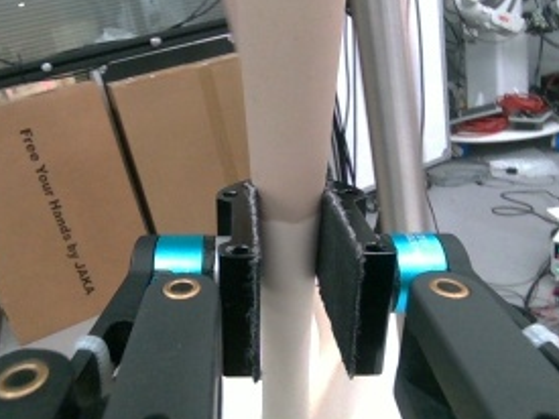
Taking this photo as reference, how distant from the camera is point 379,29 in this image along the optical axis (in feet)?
0.525

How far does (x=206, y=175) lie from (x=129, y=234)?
1.311 feet

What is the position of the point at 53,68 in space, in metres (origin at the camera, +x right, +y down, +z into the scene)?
(-0.484, -0.303, 0.901)

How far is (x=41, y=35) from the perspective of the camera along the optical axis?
2.190 metres

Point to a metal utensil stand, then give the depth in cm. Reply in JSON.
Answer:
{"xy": [385, 92], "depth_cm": 16.9}

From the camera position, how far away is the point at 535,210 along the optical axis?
6.433 feet

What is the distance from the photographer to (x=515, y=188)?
7.195 ft

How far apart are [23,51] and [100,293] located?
136.6cm

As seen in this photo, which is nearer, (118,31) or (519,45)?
(118,31)

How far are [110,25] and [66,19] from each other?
231mm

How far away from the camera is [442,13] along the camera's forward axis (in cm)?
226.9

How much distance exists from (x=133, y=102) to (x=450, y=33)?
1924 mm

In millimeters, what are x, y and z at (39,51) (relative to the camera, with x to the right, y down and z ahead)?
(-1263, -830, 2201)

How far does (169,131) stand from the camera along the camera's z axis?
1.730 meters

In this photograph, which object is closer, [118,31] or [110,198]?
[110,198]

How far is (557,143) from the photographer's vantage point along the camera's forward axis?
2513 mm

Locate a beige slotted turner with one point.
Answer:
(283, 82)

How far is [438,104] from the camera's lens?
2.411 m

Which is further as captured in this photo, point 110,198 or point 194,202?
point 194,202
